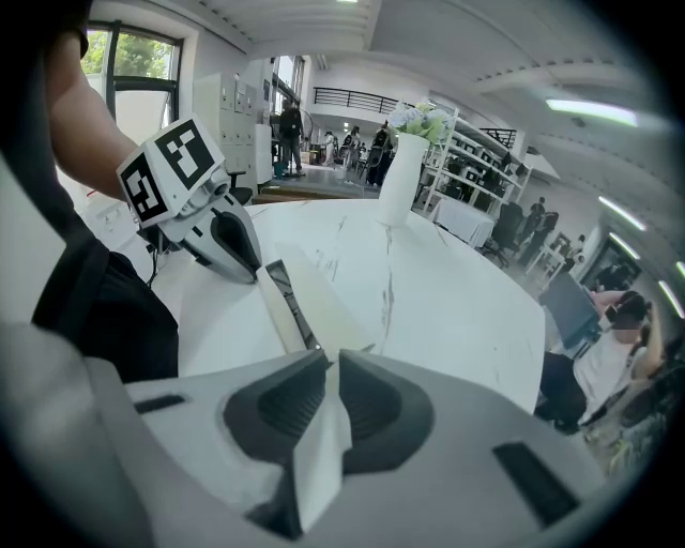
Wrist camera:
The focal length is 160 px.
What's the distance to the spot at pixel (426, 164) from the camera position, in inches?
91.1 in, roughly.
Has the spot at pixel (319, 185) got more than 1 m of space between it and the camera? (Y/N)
Y
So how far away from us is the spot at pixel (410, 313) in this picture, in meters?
Maybe 0.210 m.
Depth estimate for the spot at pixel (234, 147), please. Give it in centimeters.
Somewhere near 156.9 cm.
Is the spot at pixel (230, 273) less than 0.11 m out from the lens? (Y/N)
N
